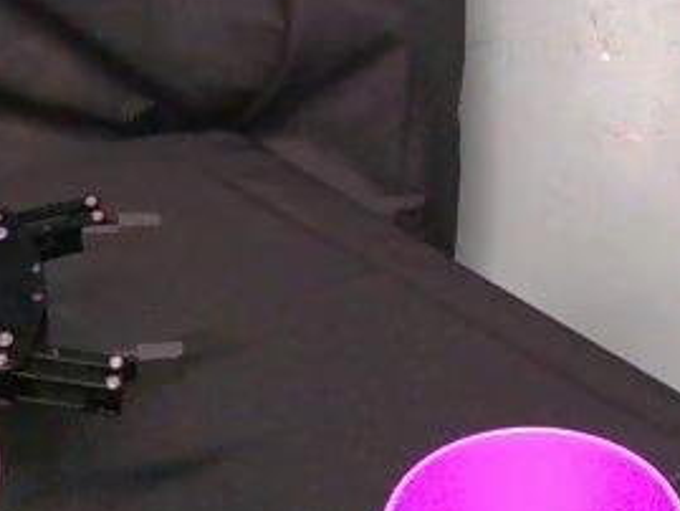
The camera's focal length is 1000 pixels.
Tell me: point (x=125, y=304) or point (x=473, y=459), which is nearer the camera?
Between point (x=125, y=304) and point (x=473, y=459), the one closer to the camera is point (x=473, y=459).
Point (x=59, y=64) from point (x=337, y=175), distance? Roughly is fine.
The actual distance between point (x=59, y=64) and point (x=337, y=175) is close to 249 mm.
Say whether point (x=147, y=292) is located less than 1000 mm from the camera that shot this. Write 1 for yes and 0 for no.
1
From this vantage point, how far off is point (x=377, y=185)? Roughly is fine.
Point (x=377, y=185) is at a depth of 922 mm.
